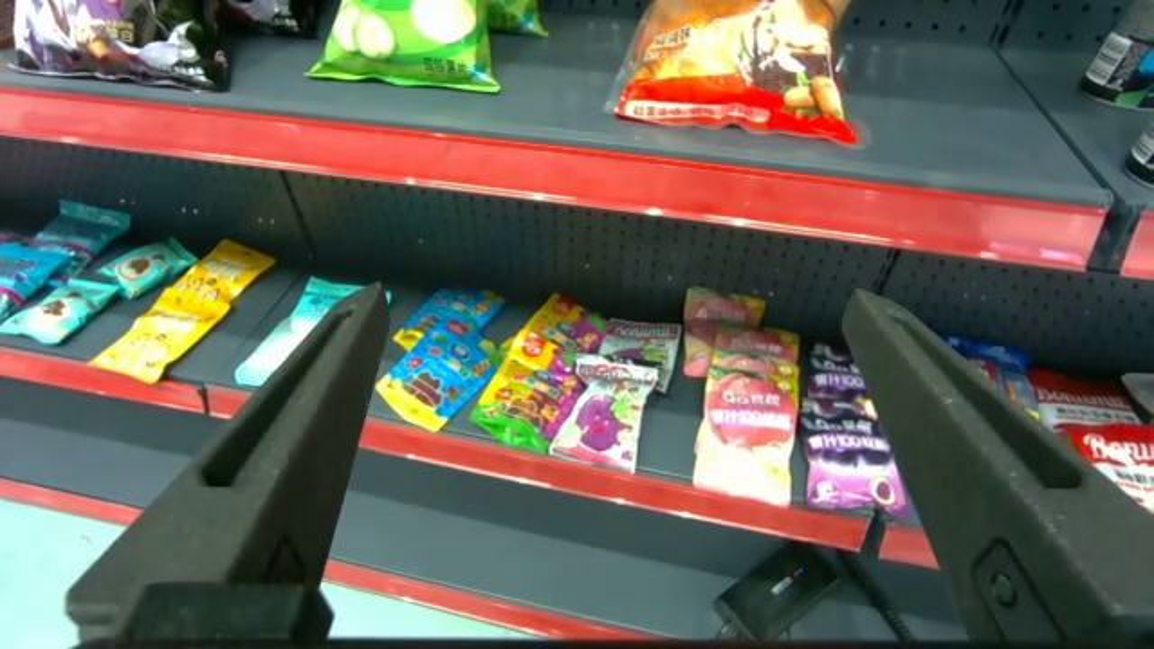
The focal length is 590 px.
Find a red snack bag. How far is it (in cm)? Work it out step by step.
Location: (731, 56)
Opposite edges: (622, 72), (832, 72)
Span in pixels = 832 − 622 = 210 px
True span ≈ 15.4 cm
Distance = focal length × true span ÷ span in pixels = 590 × 15.4 ÷ 210 = 43.3 cm
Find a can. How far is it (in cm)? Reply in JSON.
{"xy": [1120, 73], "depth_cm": 47.7}
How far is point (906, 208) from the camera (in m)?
0.39
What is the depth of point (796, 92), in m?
0.42
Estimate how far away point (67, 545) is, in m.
1.22
